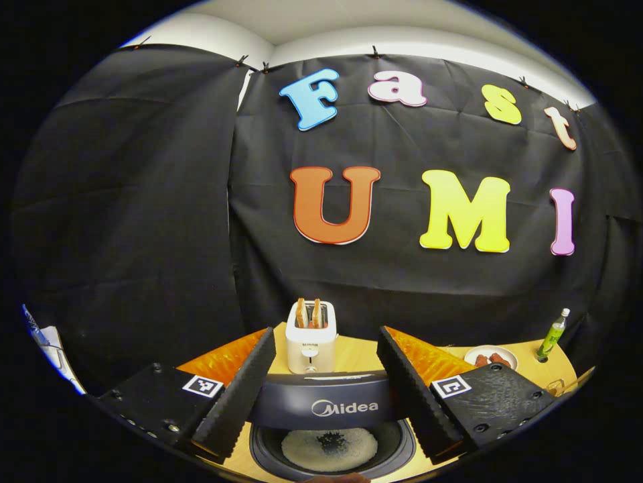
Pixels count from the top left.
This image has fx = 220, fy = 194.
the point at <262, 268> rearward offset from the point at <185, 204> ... 18.1 cm
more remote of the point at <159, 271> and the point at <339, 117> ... the point at <339, 117>
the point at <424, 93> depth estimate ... 52.6 cm
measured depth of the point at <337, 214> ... 67.8 cm
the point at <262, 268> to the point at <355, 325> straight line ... 42.0 cm
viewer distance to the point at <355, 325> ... 69.3 cm
